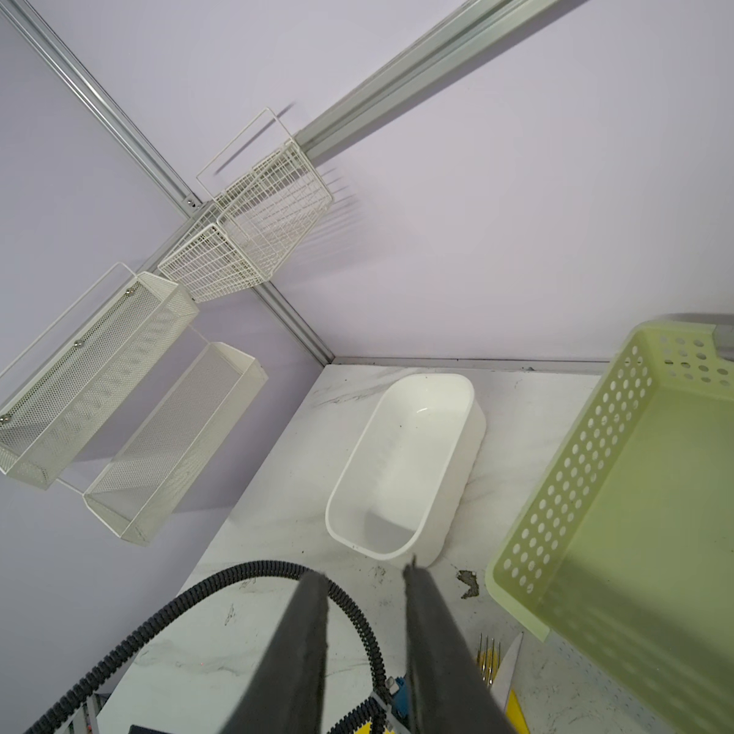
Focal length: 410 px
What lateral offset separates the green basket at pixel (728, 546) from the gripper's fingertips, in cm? right: 29.9
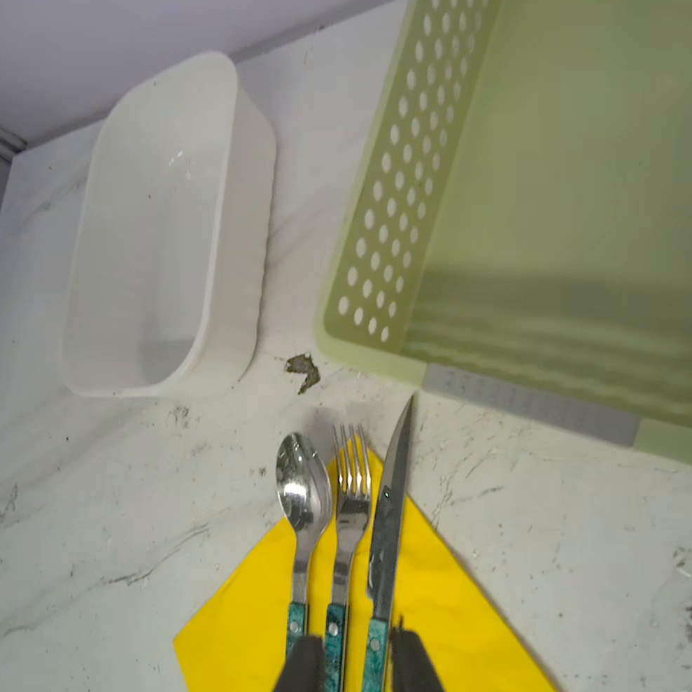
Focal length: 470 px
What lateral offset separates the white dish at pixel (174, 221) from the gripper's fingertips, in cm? left: 15.7
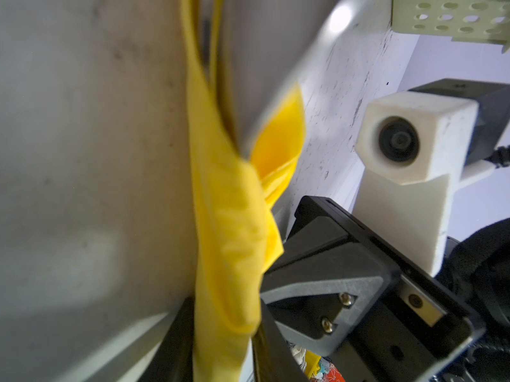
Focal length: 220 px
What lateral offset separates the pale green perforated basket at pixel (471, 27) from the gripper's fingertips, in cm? right: 19.1
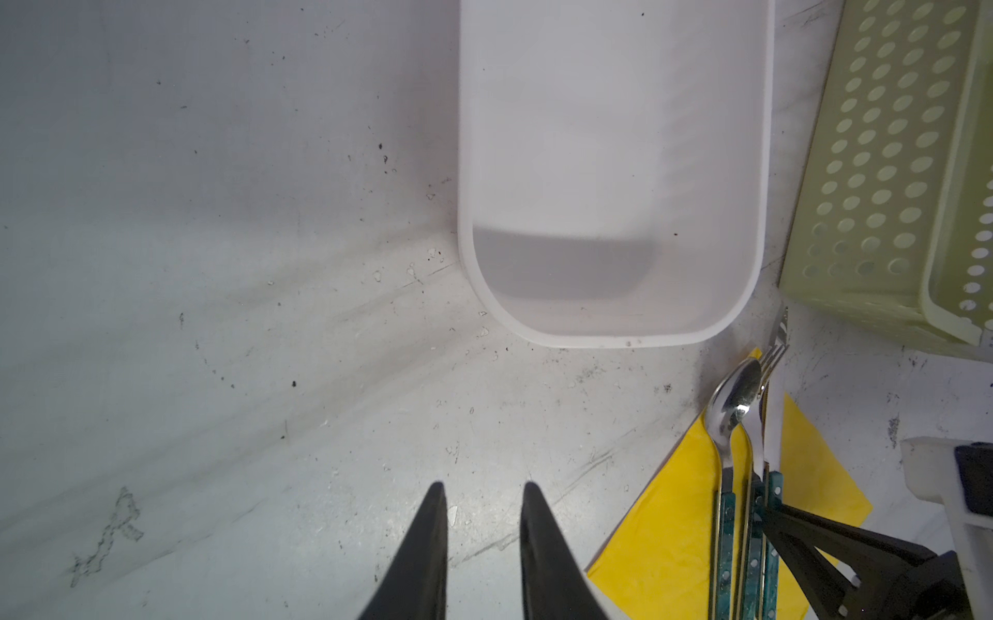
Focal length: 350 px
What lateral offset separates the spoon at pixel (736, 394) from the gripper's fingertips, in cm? right: 17.5
